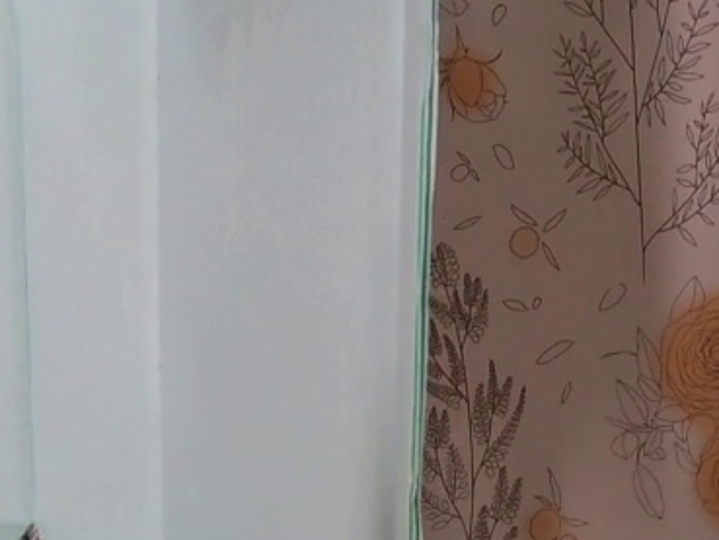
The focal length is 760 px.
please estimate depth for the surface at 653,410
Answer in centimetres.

Roughly 24 cm

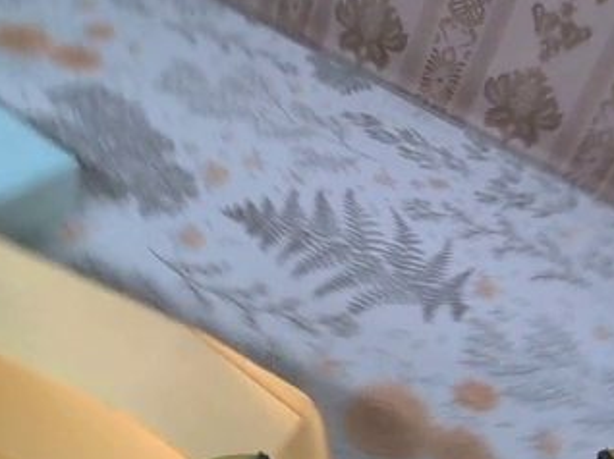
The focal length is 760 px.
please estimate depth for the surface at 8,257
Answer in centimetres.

Roughly 27 cm

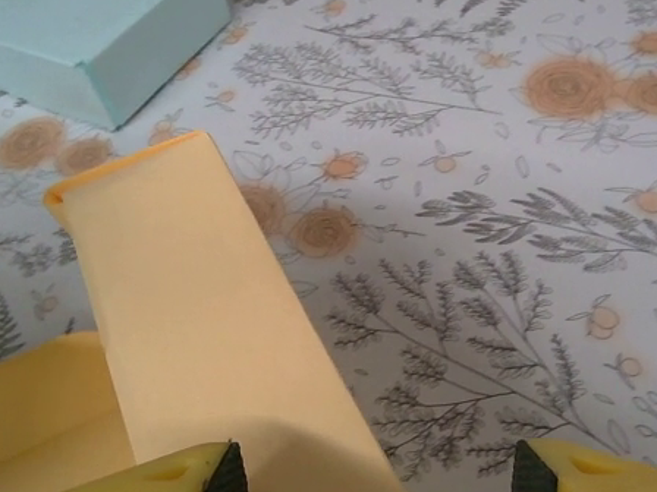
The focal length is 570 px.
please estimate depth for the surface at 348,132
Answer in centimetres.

Roughly 29 cm

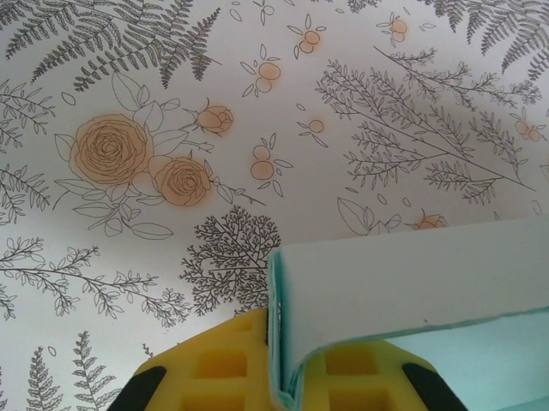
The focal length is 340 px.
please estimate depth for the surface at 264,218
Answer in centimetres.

Roughly 18 cm

